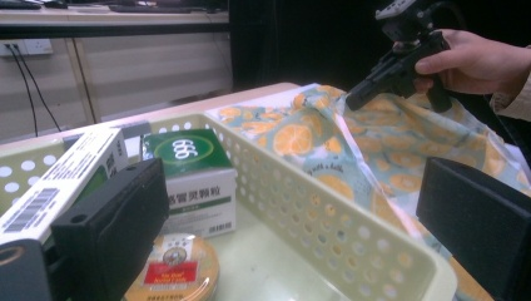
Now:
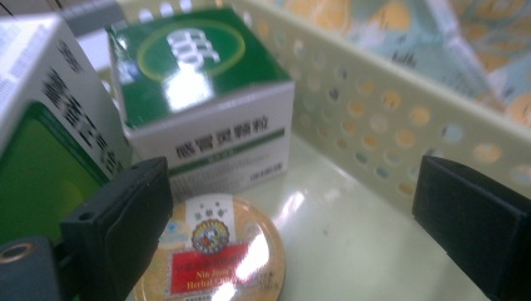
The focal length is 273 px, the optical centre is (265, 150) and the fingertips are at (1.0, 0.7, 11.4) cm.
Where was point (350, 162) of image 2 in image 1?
[277, 226]
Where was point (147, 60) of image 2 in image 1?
[159, 152]
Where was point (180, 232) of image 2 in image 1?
[157, 252]
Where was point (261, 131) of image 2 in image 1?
[215, 195]
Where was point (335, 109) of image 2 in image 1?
[265, 190]
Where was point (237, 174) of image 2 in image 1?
[200, 225]
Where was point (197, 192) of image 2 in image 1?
[172, 231]
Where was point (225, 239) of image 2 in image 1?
[184, 258]
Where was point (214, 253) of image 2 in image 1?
[175, 265]
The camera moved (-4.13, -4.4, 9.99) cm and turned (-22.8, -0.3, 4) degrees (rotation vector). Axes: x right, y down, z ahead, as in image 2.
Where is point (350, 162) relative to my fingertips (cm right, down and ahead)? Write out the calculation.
Same point in image 1: (277, 226)
Lens distortion: small
With the camera's turn undone = (277, 226) rotated by (22.8, 0.3, -4) degrees = (279, 114)
Shift in x = 279 - 350 = -71 px
Pixels from centre = 279 - 265 = 14 px
Depth = (focal length × move right - pixels from centre × move ahead) / shift = (273 × (-4.13) - 14 × 9.99) / (-71) = (-1127.49 - 139.86) / (-71) = -1267.35 / (-71) = 17.8 cm
Right of the camera = (x - centre x) × depth / focal length = (350 - 265) × 17.8 / 273 = 5.5 cm
Down from the camera = (y - centre y) × depth / focal length = (162 - 150) × 17.8 / 273 = 0.8 cm
From the fingertips = (right, down, depth) - fingertips = (5.5, 0.8, 17.8) - (1.0, 0.7, 11.4) = (4.5, 0.1, 6.4) cm
Between the fingers? no
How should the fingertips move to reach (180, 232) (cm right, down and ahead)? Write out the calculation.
Same point in image 1: (157, 252)
Lens distortion: small
With the camera's turn undone = (157, 252) rotated by (22.8, 0.3, -4) degrees = (169, 146)
Shift in y = 146 - 232 = -86 px
Pixels from centre = 146 - 150 = -4 px
Depth = (focal length × move down - pixels from centre × move ahead) / shift = (273 × (-4.4) - (-4) × 9.99) / (-86) = (-1201.2 - (-39.96)) / (-86) = -1161.24 / (-86) = 13.5 cm
Right of the camera = (x - centre x) × depth / focal length = (180 - 265) × 13.5 / 273 = -4.2 cm
Down from the camera = (y - centre y) × depth / focal length = (232 - 150) × 13.5 / 273 = 4.1 cm
From the fingertips = (right, down, depth) - fingertips = (-4.2, 4.1, 13.5) - (1.0, 0.7, 11.4) = (-5.2, 3.4, 2.1) cm
Between the fingers? no
